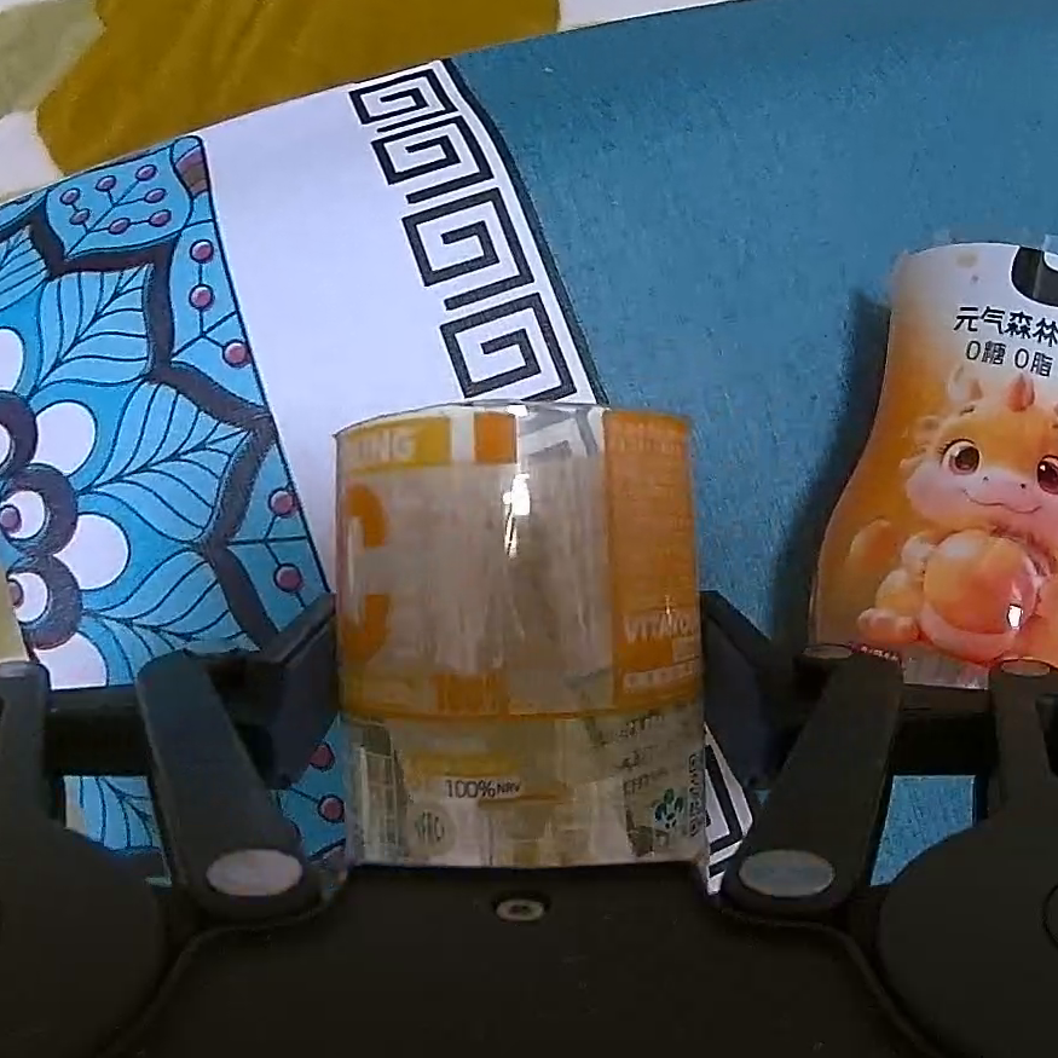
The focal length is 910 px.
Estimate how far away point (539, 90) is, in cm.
20.5
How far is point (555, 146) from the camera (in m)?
0.20
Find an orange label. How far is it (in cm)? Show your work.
Location: (649, 495)
Opposite edges: (646, 414), (658, 704)
Apparent size = √((658 - 646)² + (704 - 414)²) = 290 px
Real size ≈ 4.0 cm
Depth = focal length × real size / apparent size = 910 × 4.0 / 290 = 12.6 cm
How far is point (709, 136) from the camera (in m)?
0.20
